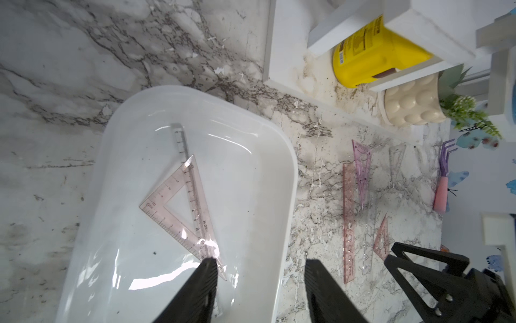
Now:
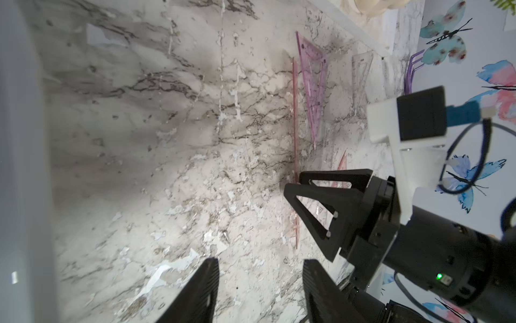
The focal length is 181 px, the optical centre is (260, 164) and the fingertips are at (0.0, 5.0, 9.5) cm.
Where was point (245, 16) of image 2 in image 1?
[327, 137]
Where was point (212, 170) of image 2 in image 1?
[305, 213]
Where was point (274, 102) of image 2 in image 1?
[338, 178]
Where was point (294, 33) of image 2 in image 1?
[351, 140]
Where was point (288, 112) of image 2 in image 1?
[346, 184]
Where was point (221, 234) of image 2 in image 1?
[304, 253]
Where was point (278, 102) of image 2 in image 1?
[340, 178]
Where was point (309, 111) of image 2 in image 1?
[359, 184]
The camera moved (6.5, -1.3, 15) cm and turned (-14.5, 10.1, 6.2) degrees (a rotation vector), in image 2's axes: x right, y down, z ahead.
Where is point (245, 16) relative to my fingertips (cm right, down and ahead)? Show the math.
Match in image 1: (327, 137)
Lens distortion: small, but non-square pixels can throw off triangulation
Depth by eye ~ 15.7 cm
Right of the camera ~ -1.3 cm
Down from the camera ~ -12.0 cm
From the fingertips = (right, down, depth) - fingertips = (-1.3, -12.0, 15.7) - (0.0, 5.0, 9.5) = (-1.3, -17.0, 6.2) cm
If I closed now, would that point be between the fingertips? no
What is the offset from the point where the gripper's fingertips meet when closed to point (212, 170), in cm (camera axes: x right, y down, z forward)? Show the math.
Match in image 1: (305, 213)
Lens distortion: small
Without the rotation = (305, 213) rotated by (14.5, -10.1, -6.2) degrees = (274, 162)
Shift in x = 274 - 212 = 62 px
Pixels from centre = 274 - 260 = 14 px
Depth = (focal length * move right - pixels from centre * move ahead) / shift = (181 * 6.5 - 14 * 15) / 62 = (1176.5 - 210) / 62 = 966.5 / 62 = 15.6 cm
Right of the camera = (x - centre x) * depth / focal length = (212 - 260) * 15.6 / 181 = -4.1 cm
Down from the camera = (y - centre y) * depth / focal length = (170 - 164) * 15.6 / 181 = 0.5 cm
From the fingertips = (right, down, depth) - fingertips = (-4.1, 0.5, 15.6) - (0.0, 5.0, 9.5) = (-4.1, -4.5, 6.1) cm
If I closed now, would that point be between the fingertips? no
